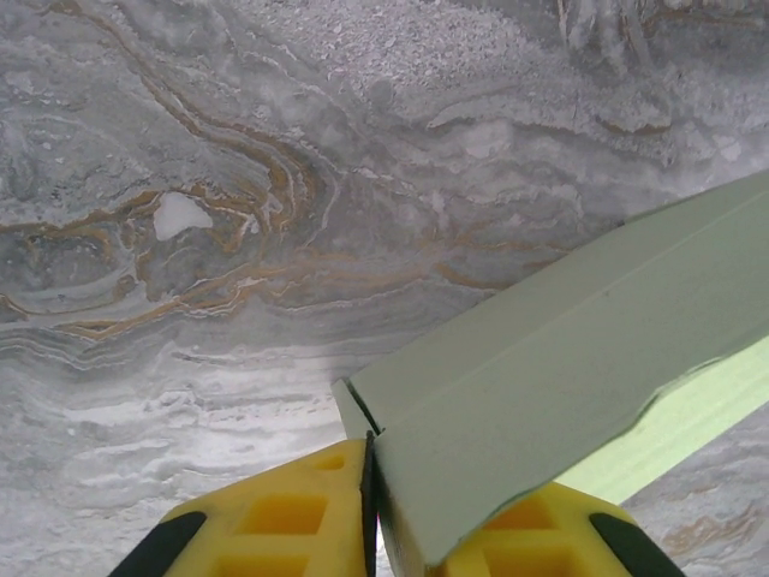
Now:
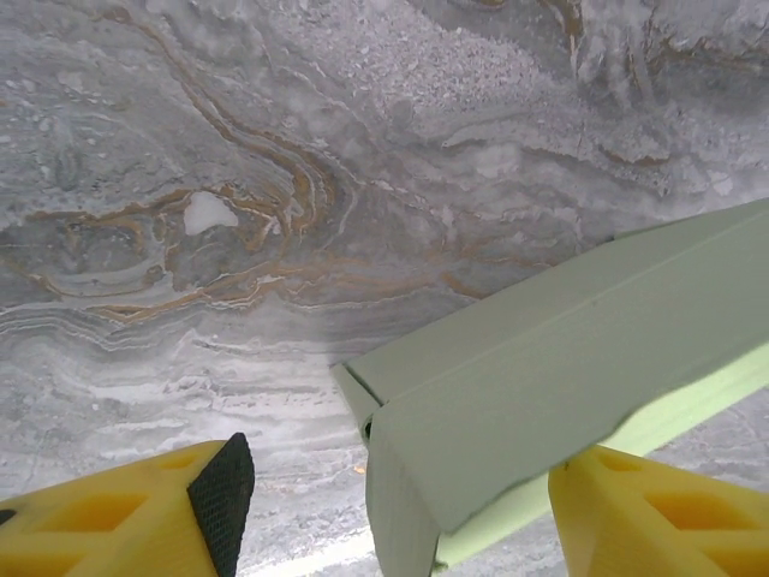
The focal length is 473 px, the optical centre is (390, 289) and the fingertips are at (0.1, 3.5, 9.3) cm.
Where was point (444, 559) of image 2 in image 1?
out of view
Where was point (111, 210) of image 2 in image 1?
[74, 219]
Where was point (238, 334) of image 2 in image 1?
[221, 343]
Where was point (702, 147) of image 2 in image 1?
[706, 111]
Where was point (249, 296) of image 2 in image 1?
[229, 301]
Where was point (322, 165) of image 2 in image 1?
[299, 155]
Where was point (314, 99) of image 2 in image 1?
[286, 85]
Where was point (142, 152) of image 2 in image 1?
[103, 153]
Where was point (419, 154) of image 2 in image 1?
[404, 137]
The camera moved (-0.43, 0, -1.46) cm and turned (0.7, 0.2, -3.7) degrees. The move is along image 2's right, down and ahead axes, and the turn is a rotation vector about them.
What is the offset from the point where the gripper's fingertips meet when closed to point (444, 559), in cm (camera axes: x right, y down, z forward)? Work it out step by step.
Match in image 1: out of view, so can't triangulate
Depth ≈ 8.7 cm
Right of the camera = (x - centre x) · depth / focal length = (444 - 390) · 8.7 / 473 = 1.0 cm
Down from the camera = (y - centre y) · depth / focal length = (559 - 289) · 8.7 / 473 = 5.0 cm
From the fingertips = (right, down, depth) - fingertips = (1.0, 5.0, 8.7) - (0.1, 3.5, 9.3) = (0.9, 1.5, -0.6) cm
Would the fingertips close on that exact spot? maybe
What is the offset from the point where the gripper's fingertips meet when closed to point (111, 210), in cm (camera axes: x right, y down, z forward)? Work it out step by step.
Match in image 1: (74, 219)
Lens distortion: small
Corrected for the turn = (74, 219) rotated by (-0.7, -0.2, 3.7) degrees = (77, 204)
Disparity in x = 77 - 111 = -34 px
Pixels from centre = 77 - 390 = -313 px
Depth = (focal length · move right - pixels from centre · move ahead) / disparity = (473 · (-0.43) - (-313) · (-1.46)) / (-34) = (-203.39 - 456.98) / (-34) = -660.37 / (-34) = 19.4 cm
Right of the camera ≈ -11.6 cm
Down from the camera ≈ -3.2 cm
From the fingertips = (right, down, depth) - fingertips = (-11.6, -3.2, 19.4) - (0.1, 3.5, 9.3) = (-11.7, -6.7, 10.1) cm
Would the fingertips close on that exact spot? no
